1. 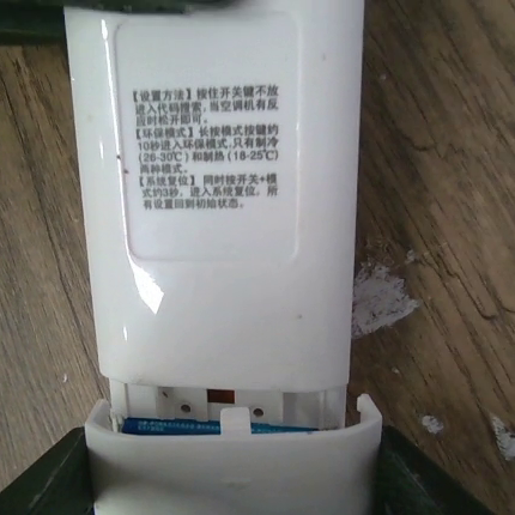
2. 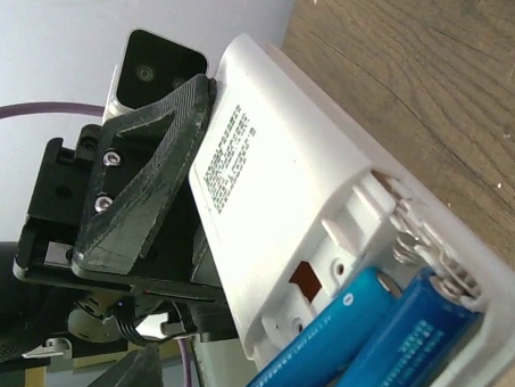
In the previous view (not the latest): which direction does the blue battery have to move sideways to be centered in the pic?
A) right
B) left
A
